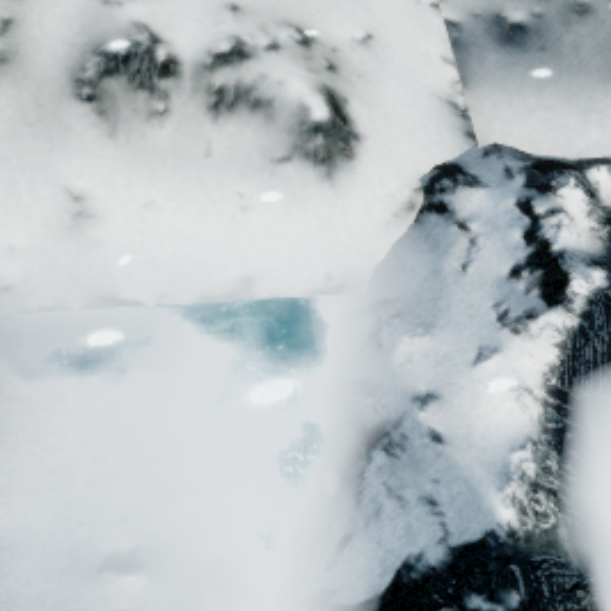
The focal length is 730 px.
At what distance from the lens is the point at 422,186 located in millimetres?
3623

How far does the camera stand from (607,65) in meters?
4.05

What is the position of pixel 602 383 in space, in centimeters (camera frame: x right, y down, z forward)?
(133, 34, 317)

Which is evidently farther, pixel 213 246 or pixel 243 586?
pixel 213 246

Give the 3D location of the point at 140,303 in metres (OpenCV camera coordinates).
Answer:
(-0.67, -0.04, 3.31)

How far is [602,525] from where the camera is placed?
294cm

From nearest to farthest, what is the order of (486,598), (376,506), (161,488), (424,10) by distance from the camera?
(486,598) → (376,506) → (161,488) → (424,10)

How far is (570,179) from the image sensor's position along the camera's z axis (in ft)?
11.3

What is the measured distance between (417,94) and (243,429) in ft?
6.58

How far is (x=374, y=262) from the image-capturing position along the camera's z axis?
3492 mm

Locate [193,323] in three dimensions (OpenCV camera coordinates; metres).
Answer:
(-0.46, 0.05, 3.38)

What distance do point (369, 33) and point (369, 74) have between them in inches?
12.0

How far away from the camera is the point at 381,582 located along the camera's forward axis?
2598 millimetres

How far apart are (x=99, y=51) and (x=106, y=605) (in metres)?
2.28

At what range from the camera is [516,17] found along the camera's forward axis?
4262mm

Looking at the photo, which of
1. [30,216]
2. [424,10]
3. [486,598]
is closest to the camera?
[486,598]

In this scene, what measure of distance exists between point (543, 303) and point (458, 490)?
0.90 metres

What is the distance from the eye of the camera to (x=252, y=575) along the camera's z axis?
2.86 metres

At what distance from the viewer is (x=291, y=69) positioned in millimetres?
3570

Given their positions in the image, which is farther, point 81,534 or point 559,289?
point 559,289

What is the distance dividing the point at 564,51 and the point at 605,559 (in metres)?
2.86

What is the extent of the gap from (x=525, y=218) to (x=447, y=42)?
4.82 feet

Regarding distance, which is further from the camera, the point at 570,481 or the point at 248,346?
the point at 248,346
